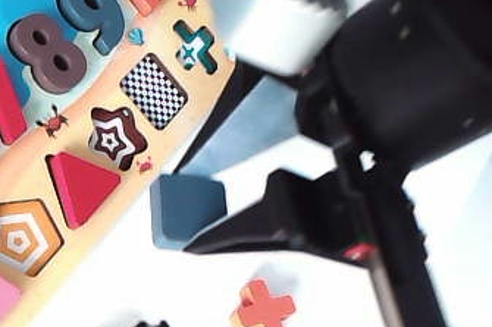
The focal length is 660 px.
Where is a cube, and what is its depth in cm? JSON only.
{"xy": [190, 207], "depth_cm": 23.8}
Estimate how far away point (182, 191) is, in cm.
23.8
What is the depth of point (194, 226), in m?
0.236
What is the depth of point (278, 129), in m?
0.234
